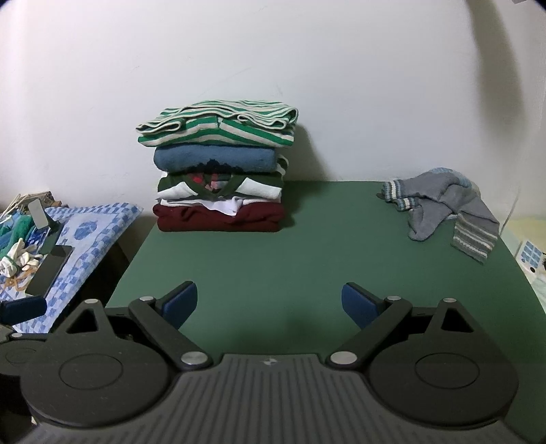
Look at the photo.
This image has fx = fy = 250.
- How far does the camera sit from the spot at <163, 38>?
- 43.6 cm
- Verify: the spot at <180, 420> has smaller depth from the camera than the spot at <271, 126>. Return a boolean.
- True
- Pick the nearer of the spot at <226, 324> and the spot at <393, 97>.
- The spot at <226, 324>
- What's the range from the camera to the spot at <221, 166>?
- 41.4 cm
